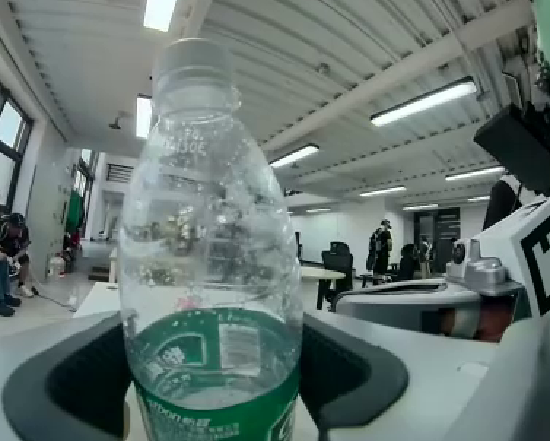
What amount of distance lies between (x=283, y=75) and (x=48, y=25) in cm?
249.1

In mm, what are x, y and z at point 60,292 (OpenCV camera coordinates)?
(-2717, 1046, 1943)

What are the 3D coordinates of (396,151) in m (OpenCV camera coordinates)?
(2.276, -1.218, 3.950)

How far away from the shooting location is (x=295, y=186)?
4.926 metres

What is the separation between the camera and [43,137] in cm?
199.0

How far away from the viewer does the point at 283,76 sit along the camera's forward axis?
2.204 meters

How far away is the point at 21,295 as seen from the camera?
1415 mm

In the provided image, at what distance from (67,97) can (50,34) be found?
4.295ft

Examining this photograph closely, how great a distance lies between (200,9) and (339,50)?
131.5 cm

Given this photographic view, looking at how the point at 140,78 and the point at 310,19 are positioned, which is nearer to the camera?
the point at 310,19

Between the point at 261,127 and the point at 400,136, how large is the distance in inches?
89.88

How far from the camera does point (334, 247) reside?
3196 millimetres

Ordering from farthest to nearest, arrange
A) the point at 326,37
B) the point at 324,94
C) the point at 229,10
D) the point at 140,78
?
the point at 324,94 > the point at 140,78 > the point at 326,37 > the point at 229,10

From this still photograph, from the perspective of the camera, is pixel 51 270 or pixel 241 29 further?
pixel 51 270

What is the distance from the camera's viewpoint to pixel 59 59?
129.3 cm

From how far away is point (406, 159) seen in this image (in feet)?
14.059

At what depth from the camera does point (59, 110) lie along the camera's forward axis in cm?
215.7
